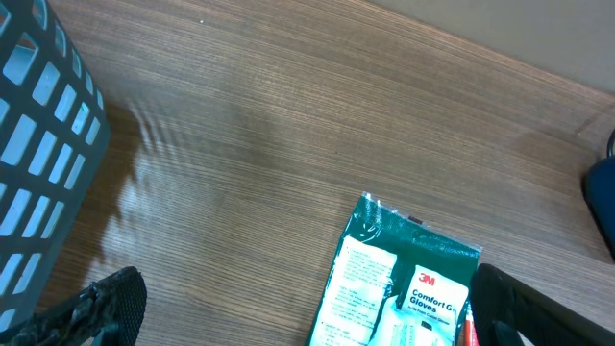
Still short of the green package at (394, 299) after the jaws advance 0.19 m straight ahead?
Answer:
no
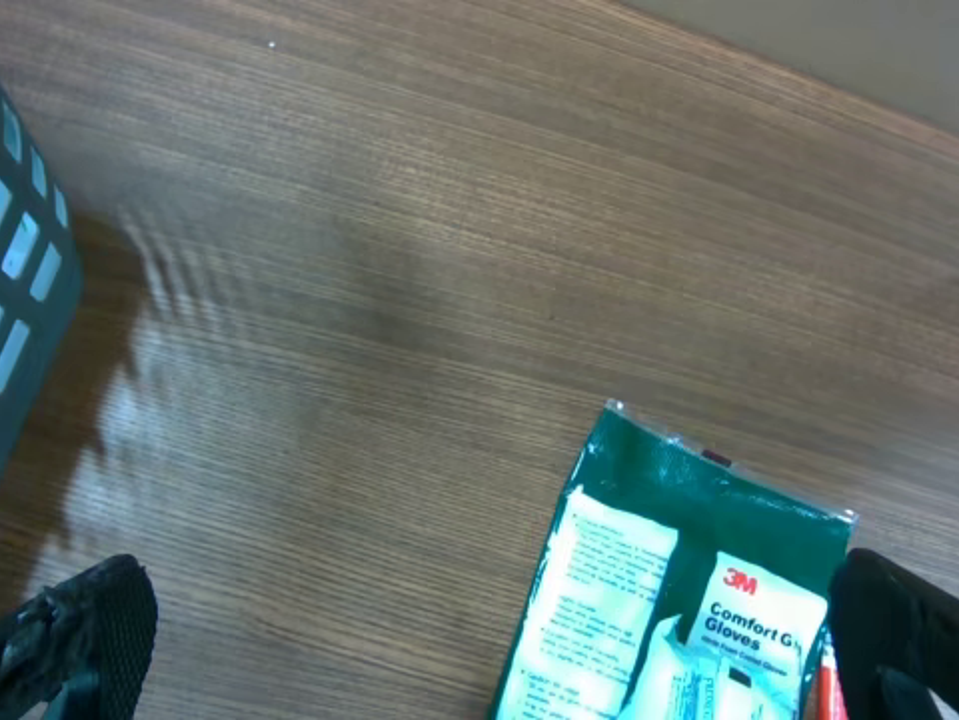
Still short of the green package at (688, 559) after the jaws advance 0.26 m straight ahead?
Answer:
no
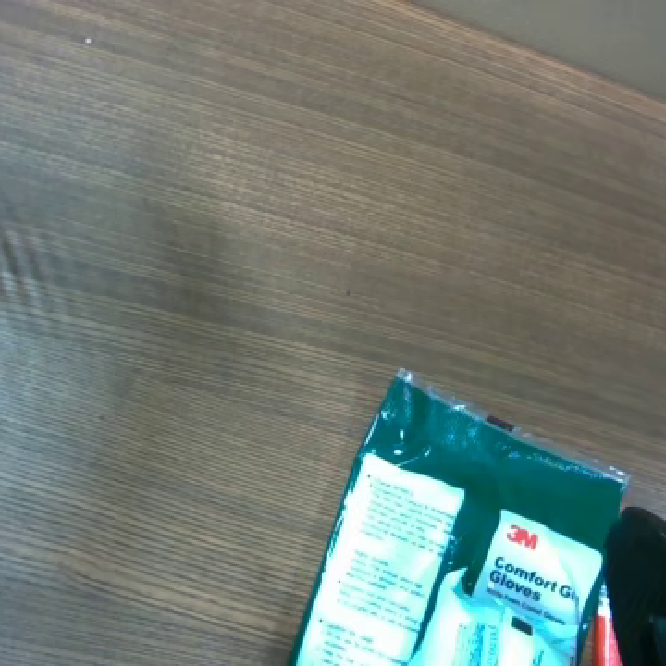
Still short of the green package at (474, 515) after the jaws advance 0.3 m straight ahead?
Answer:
no
